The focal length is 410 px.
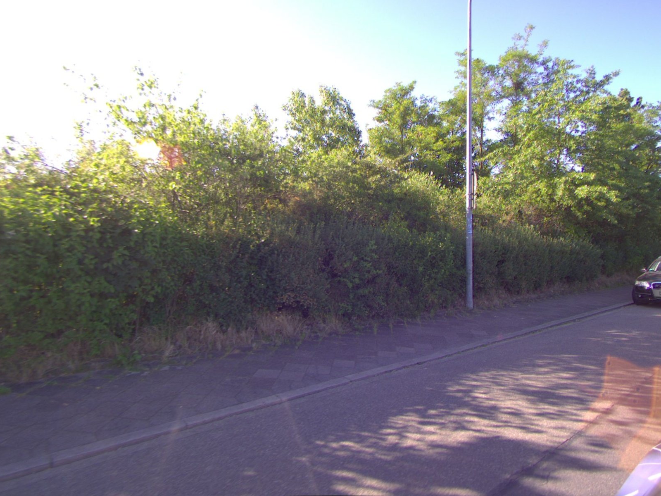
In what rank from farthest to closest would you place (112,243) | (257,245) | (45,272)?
(257,245), (112,243), (45,272)

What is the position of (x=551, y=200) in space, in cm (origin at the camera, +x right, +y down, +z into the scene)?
(823, -170, 1515)

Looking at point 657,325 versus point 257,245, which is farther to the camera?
point 657,325

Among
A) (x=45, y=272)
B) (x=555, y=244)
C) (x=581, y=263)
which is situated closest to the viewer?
(x=45, y=272)

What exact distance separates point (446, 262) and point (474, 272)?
40.8 inches

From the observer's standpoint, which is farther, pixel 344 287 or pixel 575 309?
pixel 575 309

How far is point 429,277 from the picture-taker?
29.3ft

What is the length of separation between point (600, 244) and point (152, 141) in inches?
784

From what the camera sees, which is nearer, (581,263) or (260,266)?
(260,266)

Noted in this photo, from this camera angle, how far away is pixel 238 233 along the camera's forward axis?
22.0 feet

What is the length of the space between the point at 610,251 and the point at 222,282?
16.9 m

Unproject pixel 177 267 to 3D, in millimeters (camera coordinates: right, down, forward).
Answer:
(-2144, 262, 5785)

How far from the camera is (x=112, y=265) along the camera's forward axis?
17.1 feet

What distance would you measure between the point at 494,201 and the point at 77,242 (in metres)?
11.6

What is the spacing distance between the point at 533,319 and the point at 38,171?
9.48m

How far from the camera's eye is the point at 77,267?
16.0 ft

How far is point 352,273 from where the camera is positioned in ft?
24.8

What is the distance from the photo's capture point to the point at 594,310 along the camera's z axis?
33.6 ft

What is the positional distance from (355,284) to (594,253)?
12133 mm

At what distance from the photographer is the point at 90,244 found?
516 centimetres

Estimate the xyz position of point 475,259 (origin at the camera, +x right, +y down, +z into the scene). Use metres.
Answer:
(3.72, 0.28, 10.43)

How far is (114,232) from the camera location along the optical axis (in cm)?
529

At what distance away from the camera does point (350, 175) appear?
922 cm
